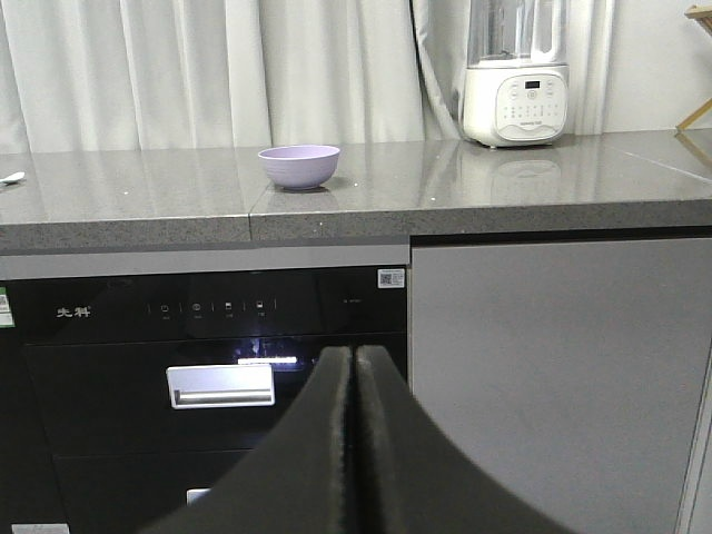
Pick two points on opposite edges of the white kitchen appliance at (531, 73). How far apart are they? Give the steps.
Real size: about 20.5 cm
Endpoints: (466, 73), (567, 73)
Size in the image = 567 - 466 = 101 px
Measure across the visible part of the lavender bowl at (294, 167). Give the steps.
Real size: about 11.2 cm
Endpoints: (265, 170), (336, 164)
Size in the image = sqrt((336 - 265)^2 + (170 - 164)^2) = 71 px
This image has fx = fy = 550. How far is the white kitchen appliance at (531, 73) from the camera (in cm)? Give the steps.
Distance = focal length * real size / size in the image = 550 * 20.5 / 101 = 111.6 cm
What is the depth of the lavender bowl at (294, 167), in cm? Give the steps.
Distance = focal length * real size / size in the image = 550 * 11.2 / 71 = 86.8 cm
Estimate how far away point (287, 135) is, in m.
1.374
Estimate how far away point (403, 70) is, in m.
1.309
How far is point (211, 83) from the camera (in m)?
1.328
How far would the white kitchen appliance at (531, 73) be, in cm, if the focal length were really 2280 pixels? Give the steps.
Distance = focal length * real size / size in the image = 2280 * 20.5 / 101 = 462.8 cm
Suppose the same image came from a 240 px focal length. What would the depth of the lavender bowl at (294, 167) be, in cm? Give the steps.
Distance = focal length * real size / size in the image = 240 * 11.2 / 71 = 37.9 cm
